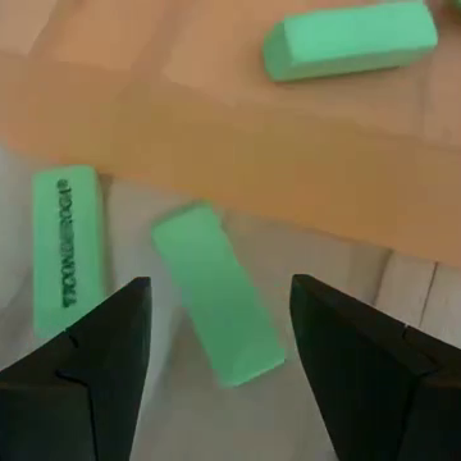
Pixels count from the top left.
[request] Is it a move to the right to line the TCP up with the bright green block at (x=68, y=210)? Return JSON.
[reply] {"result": false}
[request] What is the projected distance from the fingertips to the bright green block at (x=68, y=210) along the approach direction? In mm, please. Return JSON.
[reply] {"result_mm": 36}
